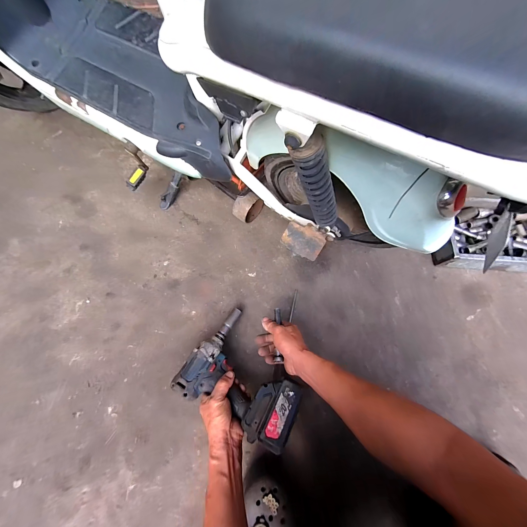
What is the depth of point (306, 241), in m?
0.49
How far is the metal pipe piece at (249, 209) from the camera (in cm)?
67.0
